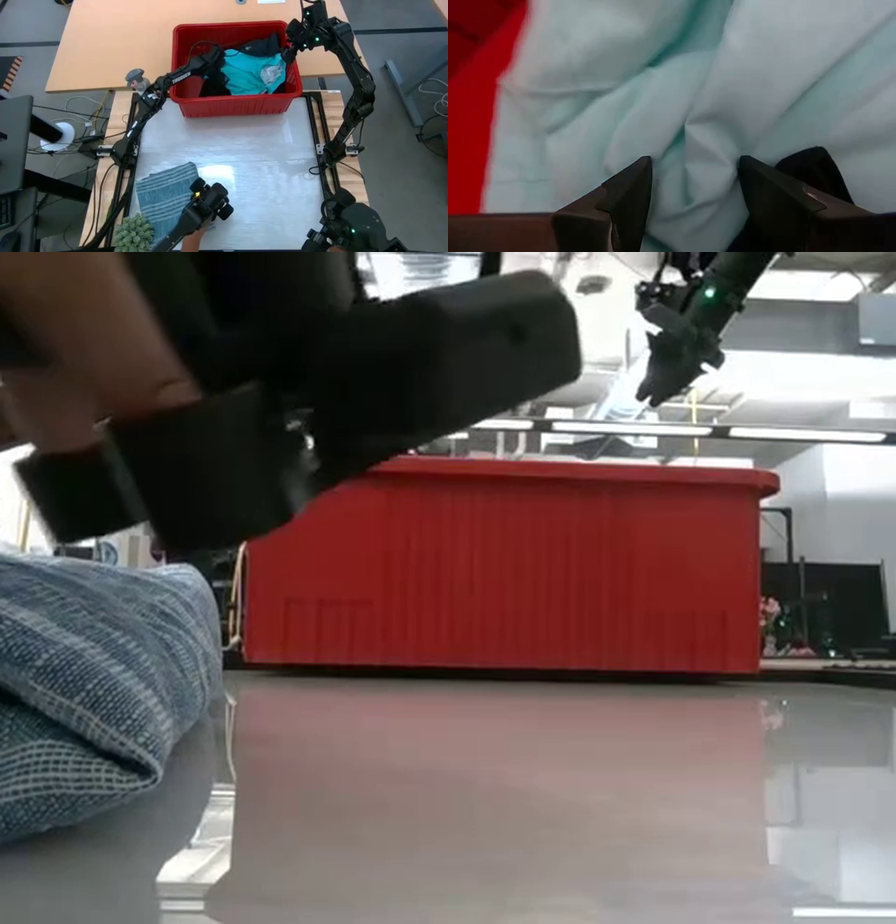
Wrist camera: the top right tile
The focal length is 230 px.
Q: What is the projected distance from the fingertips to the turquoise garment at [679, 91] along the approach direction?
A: Approx. 17 mm
